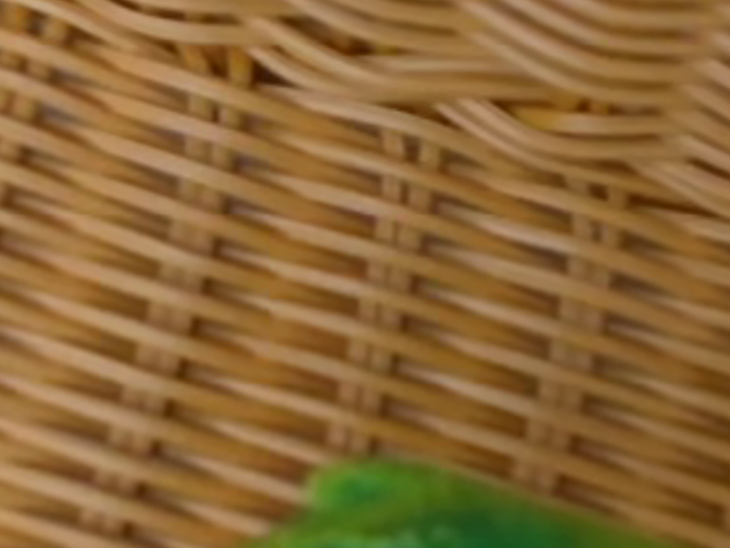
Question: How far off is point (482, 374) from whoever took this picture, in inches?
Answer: 7.4

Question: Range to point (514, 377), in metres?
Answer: 0.188

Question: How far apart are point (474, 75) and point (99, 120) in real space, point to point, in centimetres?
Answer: 4.6

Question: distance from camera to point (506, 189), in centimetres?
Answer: 18.7

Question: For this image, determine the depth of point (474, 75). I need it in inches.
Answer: 7.0

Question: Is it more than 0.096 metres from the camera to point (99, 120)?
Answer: yes

